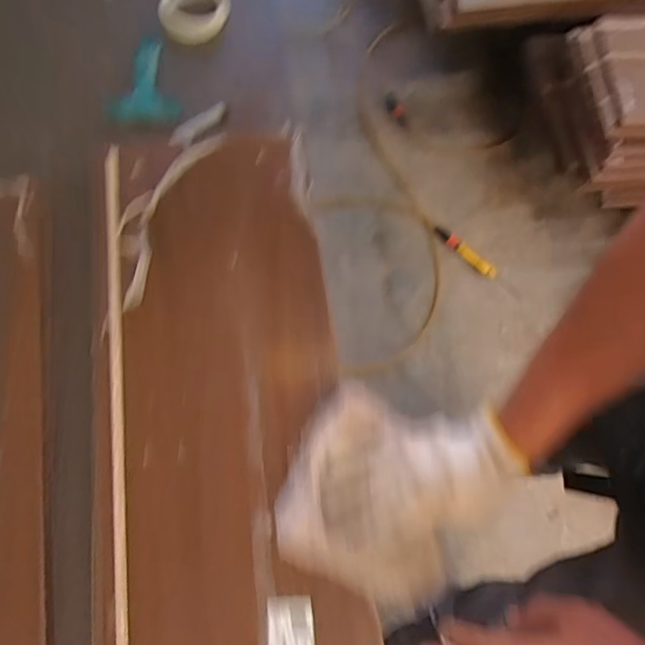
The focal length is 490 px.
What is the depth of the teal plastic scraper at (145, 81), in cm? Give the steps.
Edge pixels: (147, 39), (147, 124)
Real span ~ 11.6 cm
Apparent span = 124 - 39 = 85 px
Depth = focal length * real span / apparent span = 490 * 11.6 / 85 = 66.9 cm
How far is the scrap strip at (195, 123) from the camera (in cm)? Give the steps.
Edge pixels: (169, 145), (227, 106)
Real span ~ 9.3 cm
Apparent span = sqrt((227 - 169)**2 + (145 - 106)**2) = 70 px
Depth = focal length * real span / apparent span = 490 * 9.3 / 70 = 65.1 cm
